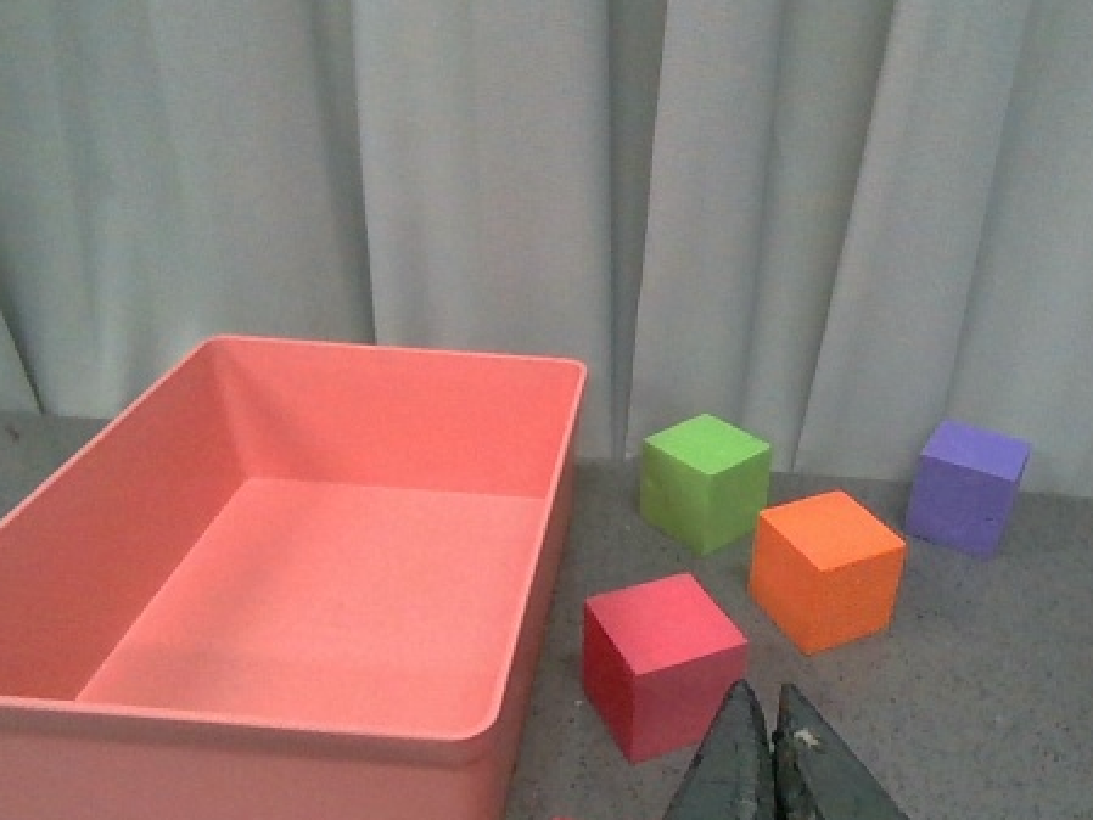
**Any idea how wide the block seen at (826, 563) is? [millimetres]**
approximately 94 millimetres

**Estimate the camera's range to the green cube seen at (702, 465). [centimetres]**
approximately 61.0 centimetres

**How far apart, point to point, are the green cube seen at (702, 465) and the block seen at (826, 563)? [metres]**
approximately 0.122 metres

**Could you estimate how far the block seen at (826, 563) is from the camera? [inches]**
approximately 20.6 inches

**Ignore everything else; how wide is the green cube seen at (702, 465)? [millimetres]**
approximately 84 millimetres

